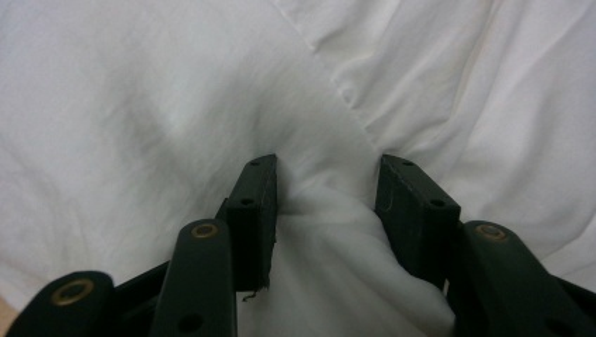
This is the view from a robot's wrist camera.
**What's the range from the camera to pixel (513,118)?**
Close to 109 mm.

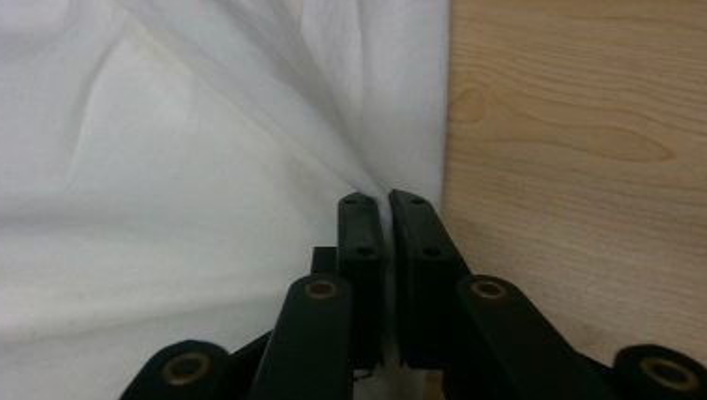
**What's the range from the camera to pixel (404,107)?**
Close to 121 mm.

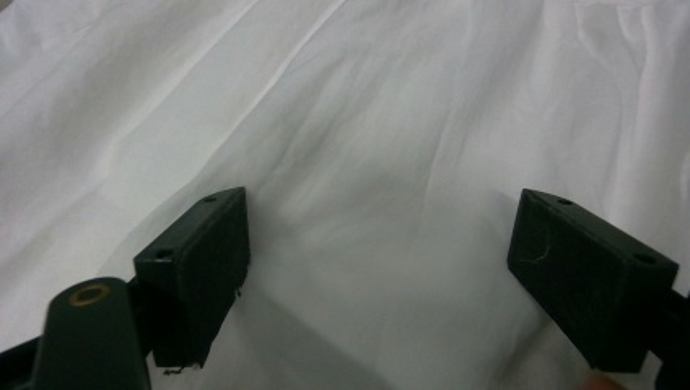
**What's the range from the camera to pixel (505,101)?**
Close to 155 mm.

